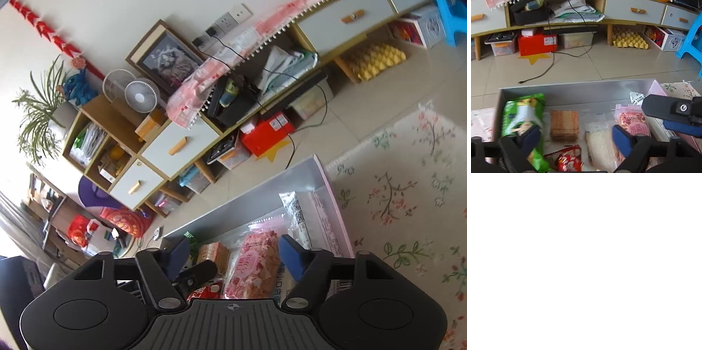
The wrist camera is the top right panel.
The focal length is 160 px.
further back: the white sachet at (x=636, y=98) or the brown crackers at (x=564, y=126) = white sachet
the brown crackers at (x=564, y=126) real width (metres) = 0.035
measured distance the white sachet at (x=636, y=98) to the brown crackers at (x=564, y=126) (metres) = 0.118
